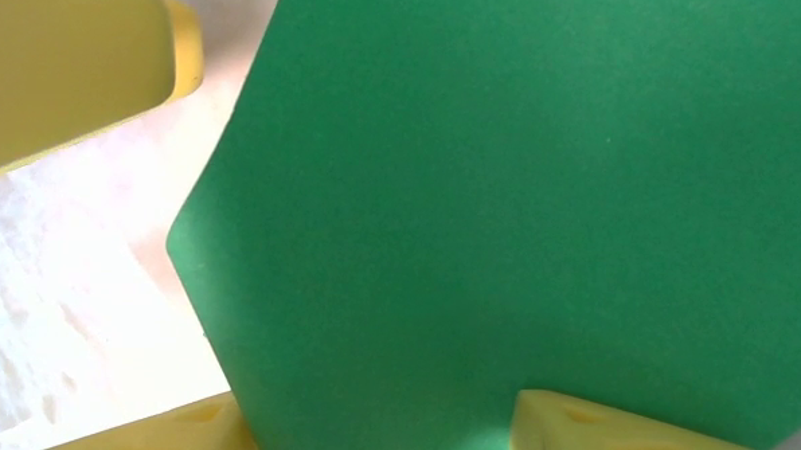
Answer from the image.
how far should the hand go to the side and up or down to be in front of the green paper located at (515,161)
Use centimetres. Count right and up as positive. +1.7, +4.6
